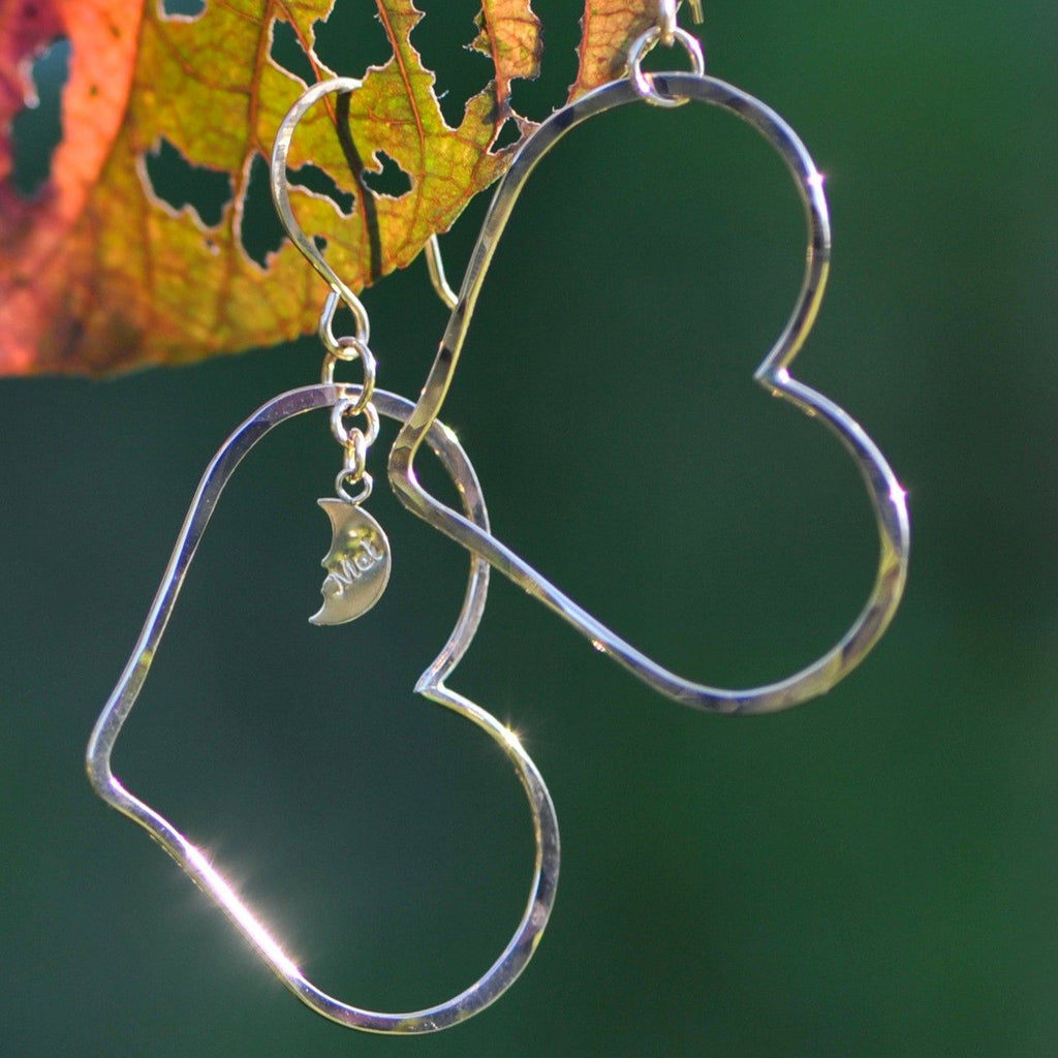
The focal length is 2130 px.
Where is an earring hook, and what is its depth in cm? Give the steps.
Pixel: (297, 227)
Edge pixels: (283, 118), (366, 334)
Span in the image = √((366 − 283)² + (334 − 118)²) = 231 px
Real span ≈ 1.7 cm
Distance = focal length × real span / span in the image = 2130 × 1.7 / 231 = 15.7 cm
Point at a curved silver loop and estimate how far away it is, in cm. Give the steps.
Pixel: (765, 375)
Edge pixels: (585, 99), (765, 708)
Span in the image = √((765 − 585)² + (708 − 99)²) = 635 px
Real span ≈ 4.4 cm
Distance = focal length × real span / span in the image = 2130 × 4.4 / 635 = 14.8 cm
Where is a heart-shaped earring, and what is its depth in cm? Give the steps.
Pixel: (339, 605)
Edge pixels: (294, 109), (376, 1027)
Span in the image = √((376 − 294)² + (1027 − 109)²) = 922 px
Real span ≈ 7.1 cm
Distance = focal length × real span / span in the image = 2130 × 7.1 / 922 = 16.4 cm
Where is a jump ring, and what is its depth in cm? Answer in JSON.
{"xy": [648, 79], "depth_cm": 14.7}
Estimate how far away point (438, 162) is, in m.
0.152
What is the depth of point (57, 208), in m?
0.158
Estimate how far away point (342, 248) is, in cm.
16.1
